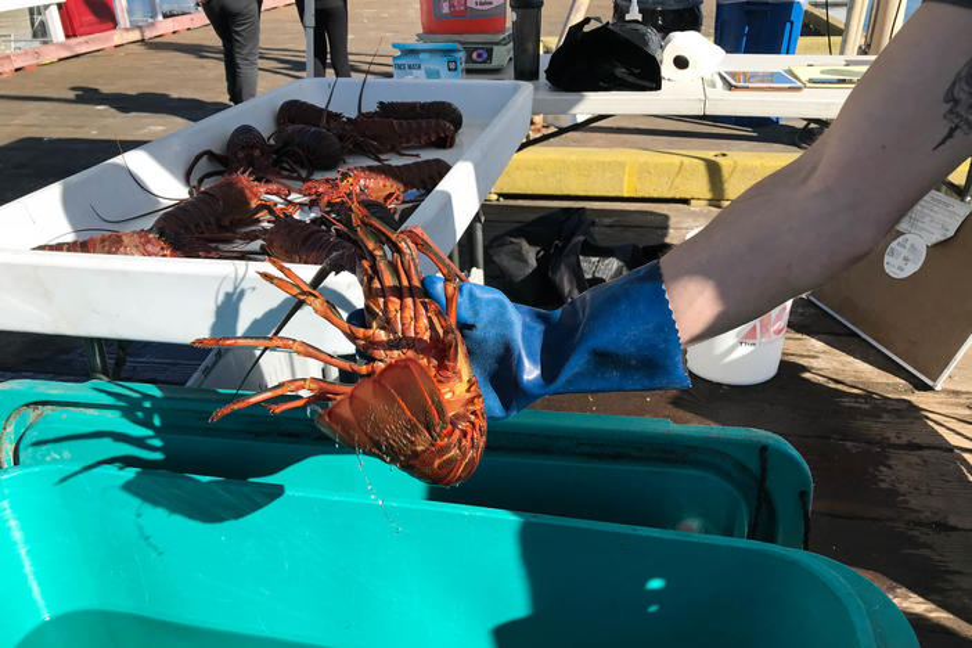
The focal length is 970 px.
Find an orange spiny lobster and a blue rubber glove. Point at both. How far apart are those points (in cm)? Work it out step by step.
Orange spiny lobster: at (400, 369), depth ≈ 93.3 cm
Blue rubber glove: at (569, 342), depth ≈ 102.4 cm
Offset in the image plane ≈ 17.1 cm
Depth offset = 102.4 − 93.3 = 9.1 cm
Straight-line distance = √(offset in the image plane² + depth offset²) = √(17.1² + 9.1²) = 19.4 cm
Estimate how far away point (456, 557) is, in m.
1.058
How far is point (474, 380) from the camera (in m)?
1.032
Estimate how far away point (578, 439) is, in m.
1.118
